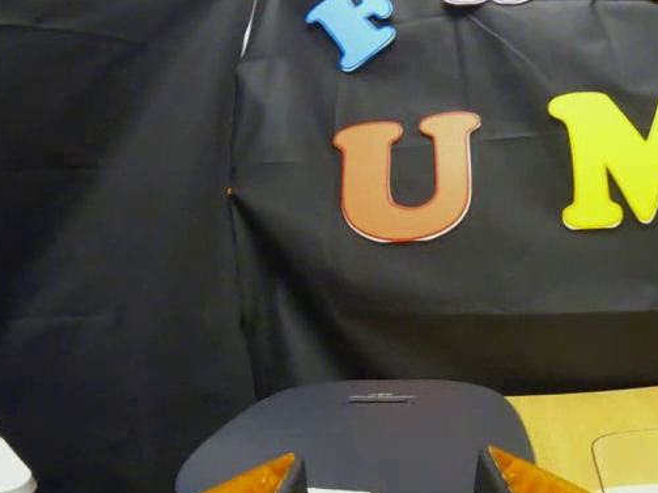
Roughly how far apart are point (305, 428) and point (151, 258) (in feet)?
2.288

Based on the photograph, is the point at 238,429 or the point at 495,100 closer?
the point at 238,429

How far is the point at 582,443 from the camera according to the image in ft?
1.416

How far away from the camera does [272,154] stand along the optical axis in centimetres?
93.4

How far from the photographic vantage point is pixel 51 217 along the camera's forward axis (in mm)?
705

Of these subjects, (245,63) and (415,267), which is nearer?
(415,267)

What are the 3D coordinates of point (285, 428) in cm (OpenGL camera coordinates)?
(-3.3, -13.8, -25.5)

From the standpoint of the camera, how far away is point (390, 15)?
85.9 cm

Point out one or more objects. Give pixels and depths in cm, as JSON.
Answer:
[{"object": "dark-lidded rice cooker", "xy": [360, 464], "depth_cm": 19.6}]

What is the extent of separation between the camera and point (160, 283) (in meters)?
0.842

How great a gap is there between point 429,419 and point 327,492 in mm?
107

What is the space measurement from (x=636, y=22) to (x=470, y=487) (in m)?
0.932

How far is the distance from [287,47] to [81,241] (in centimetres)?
73.3

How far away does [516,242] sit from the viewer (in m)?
0.687

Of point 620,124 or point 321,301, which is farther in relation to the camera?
point 321,301

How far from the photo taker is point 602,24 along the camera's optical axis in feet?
1.927

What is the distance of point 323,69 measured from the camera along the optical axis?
37.19 inches

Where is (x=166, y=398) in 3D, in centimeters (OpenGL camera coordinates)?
(-37.0, -36.2, -80.8)
